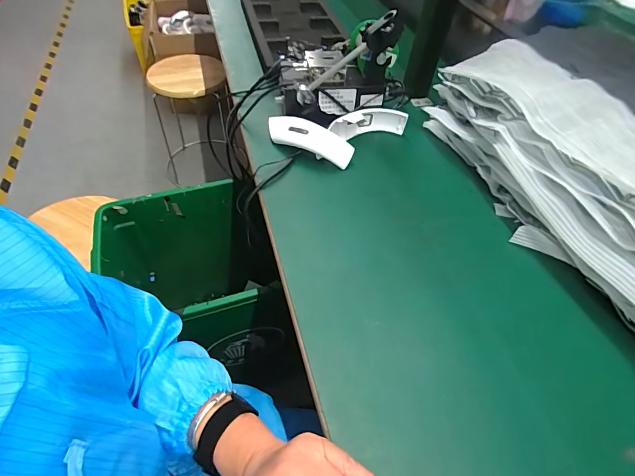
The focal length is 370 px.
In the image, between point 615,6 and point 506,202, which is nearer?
point 506,202

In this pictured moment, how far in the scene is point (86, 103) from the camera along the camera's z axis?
1743mm

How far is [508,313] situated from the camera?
18.04 inches

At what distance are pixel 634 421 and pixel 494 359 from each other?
14.1 cm

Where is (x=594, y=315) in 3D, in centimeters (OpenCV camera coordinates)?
(34.5, 9.7, 45.9)

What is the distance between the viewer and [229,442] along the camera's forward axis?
342 millimetres

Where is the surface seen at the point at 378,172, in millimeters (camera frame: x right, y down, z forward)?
(105, -112, 630)

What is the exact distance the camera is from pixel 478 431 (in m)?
0.374

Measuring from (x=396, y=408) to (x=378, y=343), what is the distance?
0.073 m

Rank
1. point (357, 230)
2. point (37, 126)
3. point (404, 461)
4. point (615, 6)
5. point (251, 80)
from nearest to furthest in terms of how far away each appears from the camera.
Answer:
1. point (404, 461)
2. point (357, 230)
3. point (251, 80)
4. point (615, 6)
5. point (37, 126)

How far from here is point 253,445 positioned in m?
0.336

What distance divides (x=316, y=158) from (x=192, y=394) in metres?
0.402

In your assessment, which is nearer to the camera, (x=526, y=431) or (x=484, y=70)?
(x=526, y=431)

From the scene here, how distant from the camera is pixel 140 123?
1.696 m

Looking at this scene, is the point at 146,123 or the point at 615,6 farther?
the point at 146,123

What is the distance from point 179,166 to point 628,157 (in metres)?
1.781

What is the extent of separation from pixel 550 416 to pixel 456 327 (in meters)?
0.124

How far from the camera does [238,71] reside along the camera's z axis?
78.9 cm

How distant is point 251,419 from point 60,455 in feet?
0.565

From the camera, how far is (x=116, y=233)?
2.529 ft

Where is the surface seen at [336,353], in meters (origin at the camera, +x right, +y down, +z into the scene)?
(0.022, 0.133, 0.421)

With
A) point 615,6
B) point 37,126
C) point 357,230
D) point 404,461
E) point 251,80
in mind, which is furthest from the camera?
point 37,126

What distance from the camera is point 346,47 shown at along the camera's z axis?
67.4cm
